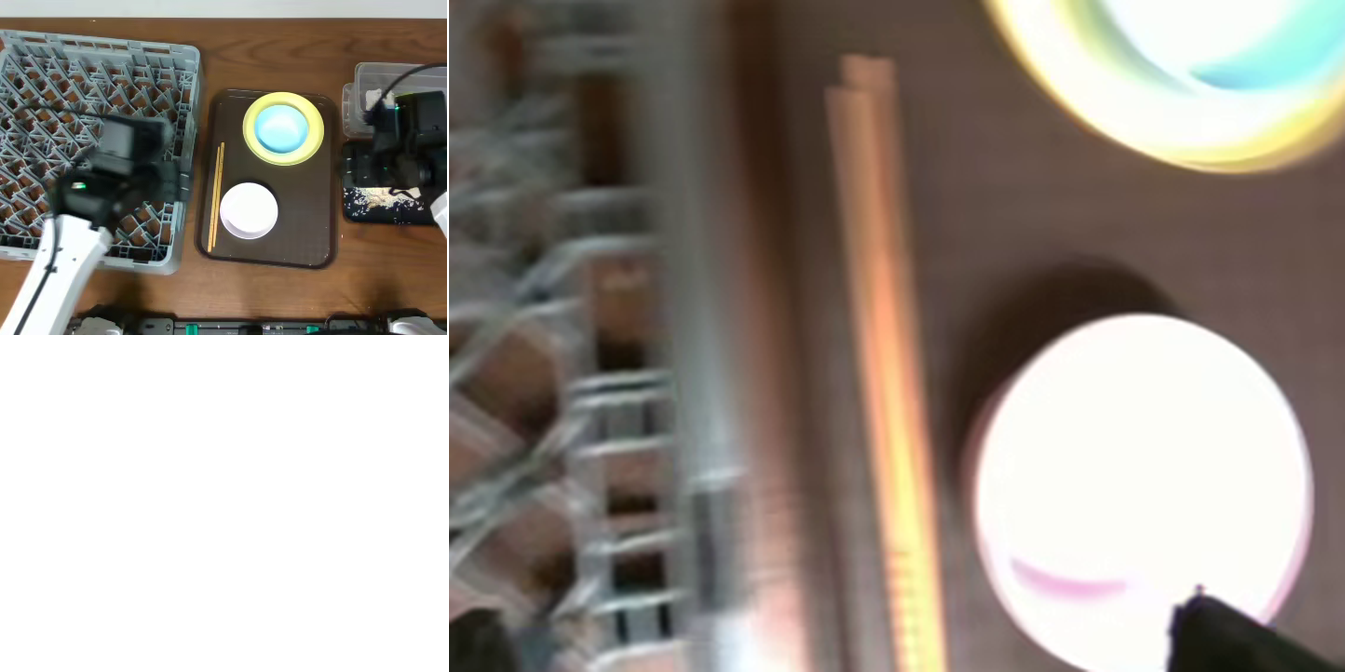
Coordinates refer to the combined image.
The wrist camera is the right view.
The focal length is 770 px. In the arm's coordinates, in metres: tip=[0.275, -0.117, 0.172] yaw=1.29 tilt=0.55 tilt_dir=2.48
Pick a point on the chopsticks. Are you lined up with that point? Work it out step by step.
Chopsticks: pixel (888, 374)
Going straight down, the gripper lands at: (741, 533)
Error right in the picture ≈ 0.063 m
Error up in the picture ≈ 0.043 m
Picture right, in the arm's axes = (cos(yaw), sin(yaw)) = (cos(1.29), sin(1.29)) = (0.277, 0.961)
Picture up, in the arm's axes = (-sin(yaw), cos(yaw)) = (-0.961, 0.277)
Move = error right · picture right + error up · picture up = 0.063 · (0.277, 0.961) + 0.043 · (-0.961, 0.277) = (-0.024, 0.072) m
New position = tip + move = (0.275, -0.117) + (-0.024, 0.072) = (0.251, -0.045) m
Length of the move = √((-0.024)² + 0.072²) = 0.076 m
Lined up (within 0.02 m)? 0.076 ≥ 0.02, so no
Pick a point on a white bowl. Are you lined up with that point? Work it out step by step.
White bowl: pixel (1142, 492)
Going straight down, the gripper lands at: (741, 533)
Error right in the picture ≈ 0.165 m
Error up in the picture ≈ 0.000 m
Picture right, in the arm's axes = (cos(yaw), sin(yaw)) = (cos(1.29), sin(1.29)) = (0.277, 0.961)
Picture up, in the arm's axes = (-sin(yaw), cos(yaw)) = (-0.961, 0.277)
Move = error right · picture right + error up · picture up = 0.165 · (0.277, 0.961) + 0.000 · (-0.961, 0.277) = (0.046, 0.159) m
New position = tip + move = (0.275, -0.117) + (0.046, 0.159) = (0.321, 0.042) m
Length of the move = √(0.046² + 0.159²) = 0.166 m
Lined up (within 0.02 m)? 0.166 ≥ 0.02, so no
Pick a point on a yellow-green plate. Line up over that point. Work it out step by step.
Yellow-green plate: pixel (1202, 46)
Going straight down, the gripper lands at: (741, 533)
Error right in the picture ≈ 0.191 m
Error up in the picture ≈ 0.178 m
Picture right, in the arm's axes = (cos(yaw), sin(yaw)) = (cos(1.29), sin(1.29)) = (0.277, 0.961)
Picture up, in the arm's axes = (-sin(yaw), cos(yaw)) = (-0.961, 0.277)
Move = error right · picture right + error up · picture up = 0.191 · (0.277, 0.961) + 0.178 · (-0.961, 0.277) = (-0.118, 0.233) m
New position = tip + move = (0.275, -0.117) + (-0.118, 0.233) = (0.157, 0.116) m
Length of the move = √((-0.118)² + 0.233²) = 0.261 m
Lined up before moving (within 0.02 m)? 0.261 ≥ 0.02, so no
